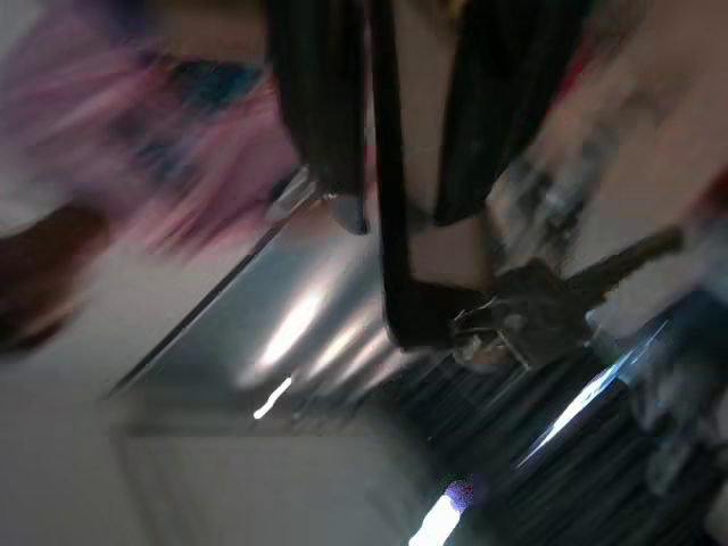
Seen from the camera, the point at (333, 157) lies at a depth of 8.0 centimeters.
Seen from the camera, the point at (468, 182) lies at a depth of 8.4 centimeters.
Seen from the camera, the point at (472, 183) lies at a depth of 8.4 centimeters.
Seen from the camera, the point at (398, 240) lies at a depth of 9.7 centimeters.
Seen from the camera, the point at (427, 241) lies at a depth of 10.0 centimeters.
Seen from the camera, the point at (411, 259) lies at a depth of 9.8 centimeters.
